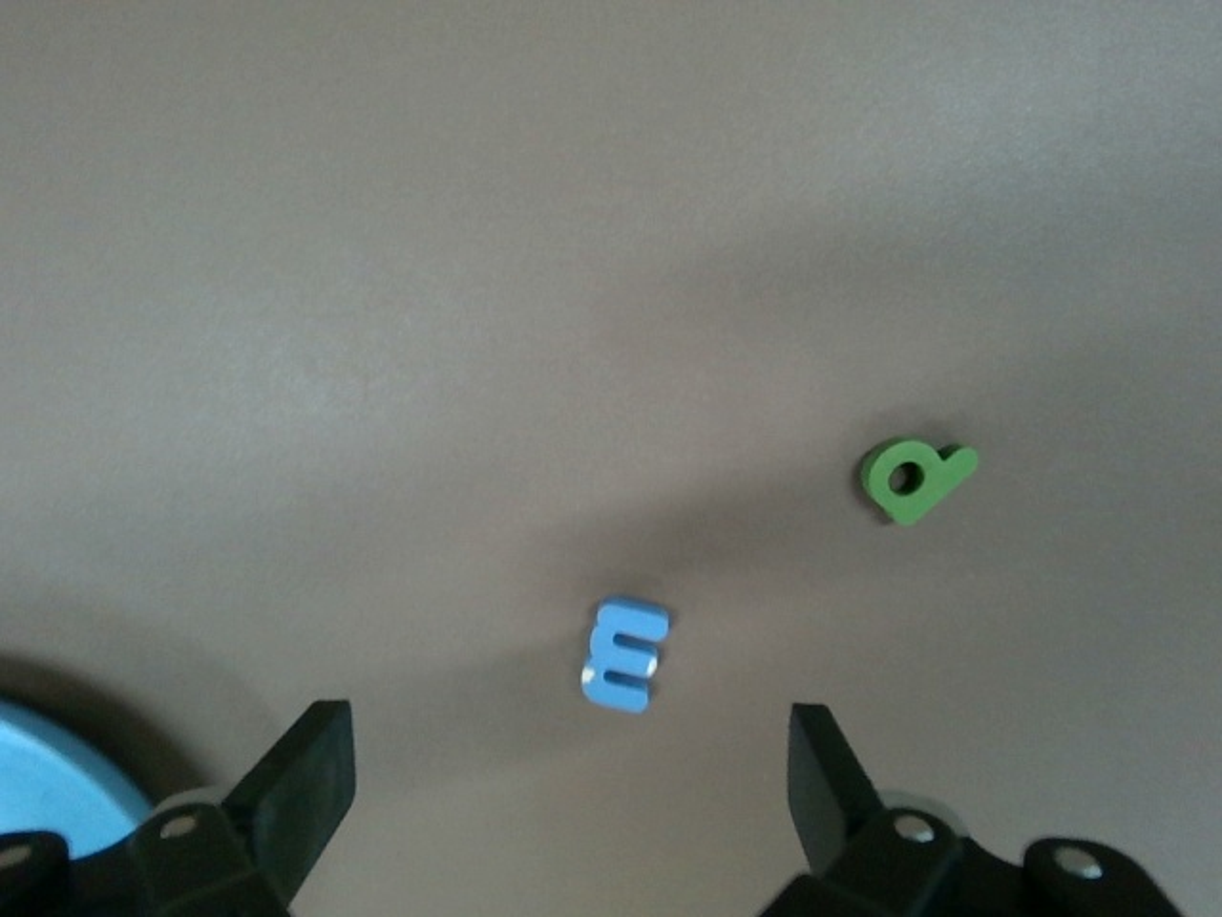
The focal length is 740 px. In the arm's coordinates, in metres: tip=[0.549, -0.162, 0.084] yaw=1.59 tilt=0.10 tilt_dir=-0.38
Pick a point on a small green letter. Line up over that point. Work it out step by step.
Small green letter: at (909, 476)
Going straight down, the gripper lands at: (595, 609)
Offset right in the picture ≈ 0.103 m
Offset up in the picture ≈ 0.043 m
Picture right, in the arm's axes = (cos(yaw), sin(yaw)) = (cos(1.59), sin(1.59)) = (-0.019, 1.000)
Picture up, in the arm's axes = (-sin(yaw), cos(yaw)) = (-1.000, -0.019)
Move = offset right · picture right + offset up · picture up = 0.103 · (-0.019, 1.000) + 0.043 · (-1.000, -0.019) = (-0.045, 0.102) m
Goal = tip + move = (0.549, -0.162) + (-0.045, 0.102) = (0.504, -0.060) m
Distance to move = √((-0.045)² + 0.102²) = 0.111 m
Lined up before moving (within 0.02 m)? 0.111 ≥ 0.02, so no
